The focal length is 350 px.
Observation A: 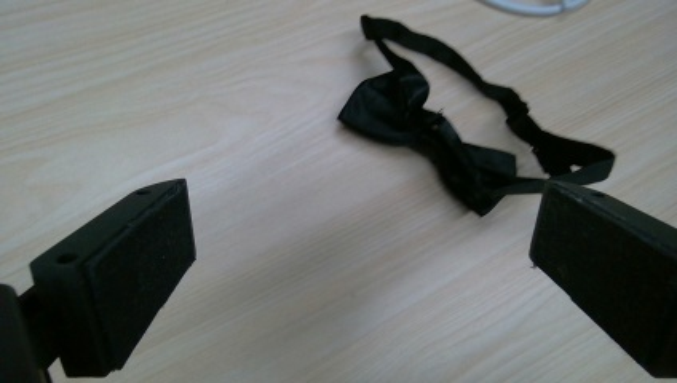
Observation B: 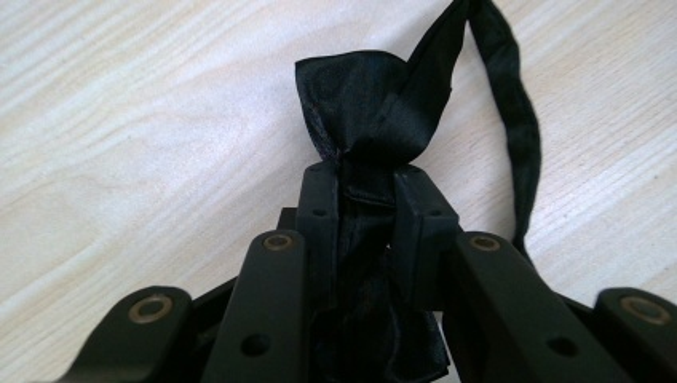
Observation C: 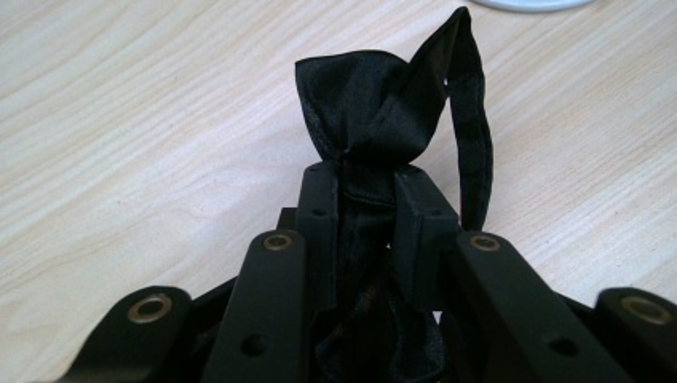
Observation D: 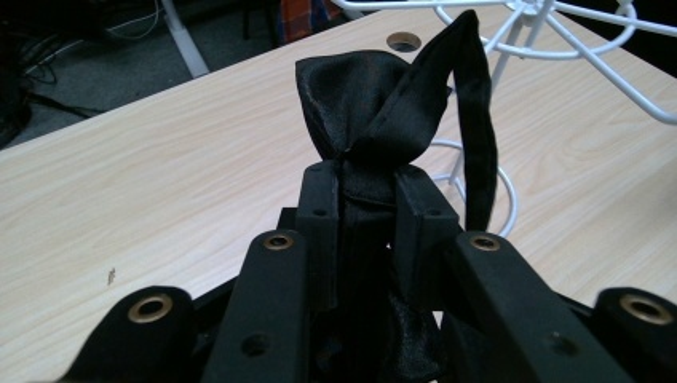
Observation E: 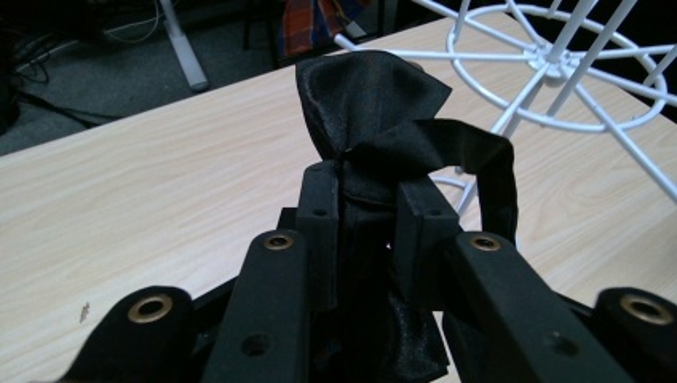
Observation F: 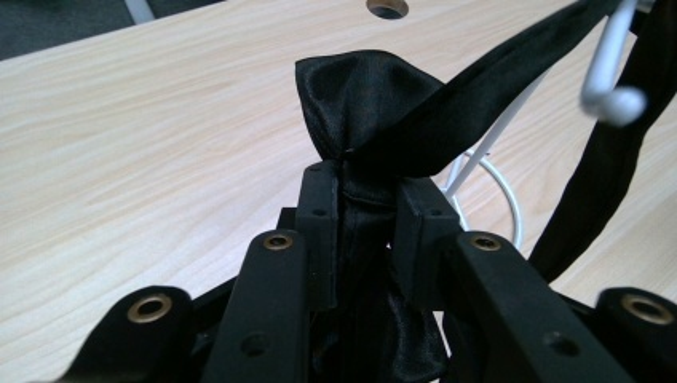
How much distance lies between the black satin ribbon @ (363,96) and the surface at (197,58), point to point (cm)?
28.5 cm
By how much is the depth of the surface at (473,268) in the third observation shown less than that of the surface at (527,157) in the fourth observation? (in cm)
31.4 cm
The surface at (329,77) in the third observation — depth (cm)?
10.7 cm
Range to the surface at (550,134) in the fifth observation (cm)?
43.0 cm
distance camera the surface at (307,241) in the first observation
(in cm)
17.9 cm
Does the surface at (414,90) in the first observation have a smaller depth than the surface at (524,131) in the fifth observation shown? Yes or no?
Yes
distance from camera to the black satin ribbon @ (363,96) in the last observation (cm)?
10.7 cm
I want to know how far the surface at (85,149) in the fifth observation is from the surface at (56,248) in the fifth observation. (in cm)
12.4 cm
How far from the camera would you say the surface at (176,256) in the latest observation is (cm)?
24.0 cm
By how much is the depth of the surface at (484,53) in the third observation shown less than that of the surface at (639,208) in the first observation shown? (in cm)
2.7 cm
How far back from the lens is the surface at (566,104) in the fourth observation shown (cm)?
42.7 cm
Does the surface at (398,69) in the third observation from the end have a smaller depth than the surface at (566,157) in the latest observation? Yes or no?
Yes
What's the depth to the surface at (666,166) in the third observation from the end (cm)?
37.4 cm
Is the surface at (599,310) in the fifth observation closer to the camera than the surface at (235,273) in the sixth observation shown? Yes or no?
Yes
